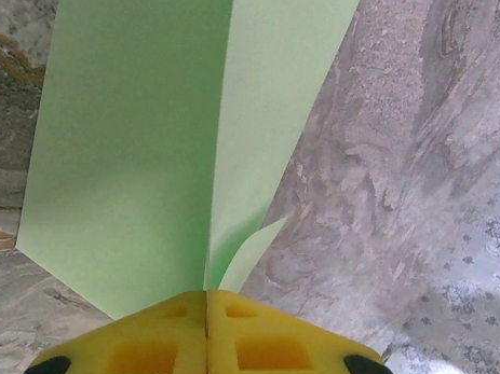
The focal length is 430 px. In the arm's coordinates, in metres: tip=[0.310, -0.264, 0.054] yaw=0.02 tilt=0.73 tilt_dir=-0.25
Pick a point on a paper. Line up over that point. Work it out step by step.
Paper: at (158, 162)
Going straight down, the gripper lands at: (120, 227)
Gap right in the image ~ 0.013 m
Gap up in the image ~ 0.017 m
Image right, in the arm's axes = (cos(yaw), sin(yaw)) = (cos(0.02), sin(0.02)) = (1.000, 0.020)
Image up, in the arm's axes = (-sin(yaw), cos(yaw)) = (-0.020, 1.000)
Move = gap right * image right + gap up * image up = 0.013 * (1.000, 0.020) + 0.017 * (-0.020, 1.000) = (0.013, 0.017) m
New position = tip + move = (0.310, -0.264) + (0.013, 0.017) = (0.323, -0.247) m
Length of the move = sqrt(0.013**2 + 0.017**2) = 0.021 m
Lined up to begin with (within 0.02 m)? 0.021 >= 0.02, so no
